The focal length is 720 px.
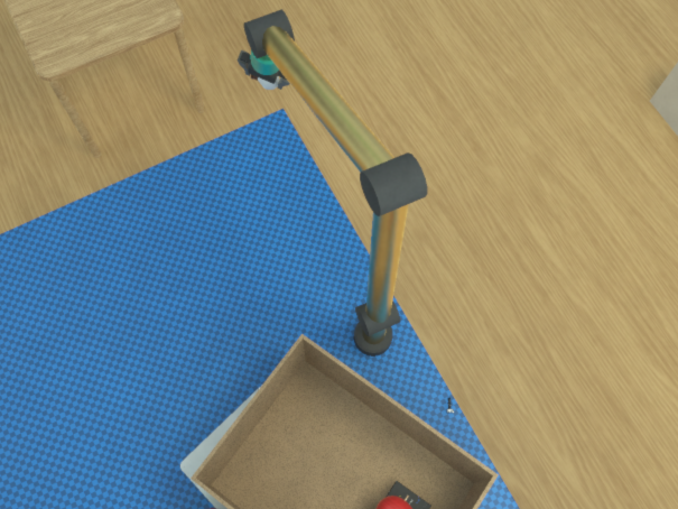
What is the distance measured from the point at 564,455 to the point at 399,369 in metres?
0.918

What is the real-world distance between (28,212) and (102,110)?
433 millimetres

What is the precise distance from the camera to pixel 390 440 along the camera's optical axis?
1356mm

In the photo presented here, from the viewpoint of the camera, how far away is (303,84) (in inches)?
39.36

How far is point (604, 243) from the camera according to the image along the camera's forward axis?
2.319 m

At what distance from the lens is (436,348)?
86.02 inches

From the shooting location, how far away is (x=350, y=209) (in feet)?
7.719

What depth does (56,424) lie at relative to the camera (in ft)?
4.465

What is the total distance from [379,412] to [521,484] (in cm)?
89.2

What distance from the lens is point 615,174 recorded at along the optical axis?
7.916 ft

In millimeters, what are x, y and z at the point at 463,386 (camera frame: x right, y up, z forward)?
(369, -390, 2143)

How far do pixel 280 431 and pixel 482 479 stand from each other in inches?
14.89

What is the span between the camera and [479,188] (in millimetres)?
2386

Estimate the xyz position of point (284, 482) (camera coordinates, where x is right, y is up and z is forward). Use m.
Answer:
(-0.101, -0.419, 1.325)

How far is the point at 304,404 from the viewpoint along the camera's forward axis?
1.378m

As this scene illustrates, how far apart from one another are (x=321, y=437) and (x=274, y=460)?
3.79 inches

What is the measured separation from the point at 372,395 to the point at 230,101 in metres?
1.520

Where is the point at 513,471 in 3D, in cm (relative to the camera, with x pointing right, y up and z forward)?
(49.7, -61.6, 205.5)
